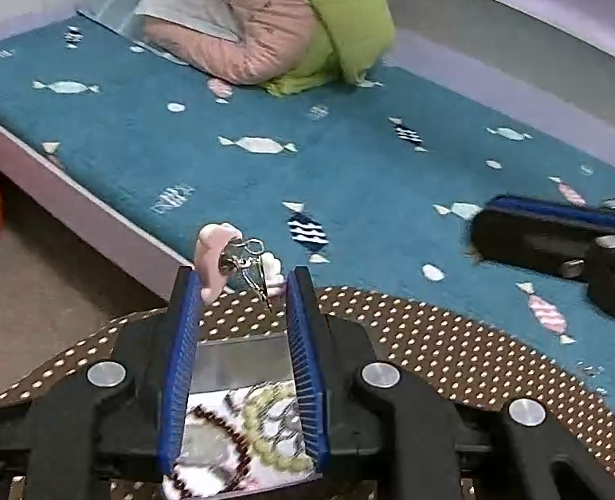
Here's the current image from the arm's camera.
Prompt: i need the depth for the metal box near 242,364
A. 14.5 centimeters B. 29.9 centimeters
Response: B

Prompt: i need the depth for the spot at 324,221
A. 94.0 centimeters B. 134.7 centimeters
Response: A

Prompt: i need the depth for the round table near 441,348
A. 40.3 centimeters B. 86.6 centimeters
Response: A

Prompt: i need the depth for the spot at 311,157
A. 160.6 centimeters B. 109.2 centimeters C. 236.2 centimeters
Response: B

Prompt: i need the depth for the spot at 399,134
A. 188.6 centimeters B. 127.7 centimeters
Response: B

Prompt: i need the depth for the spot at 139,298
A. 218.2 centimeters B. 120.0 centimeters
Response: B

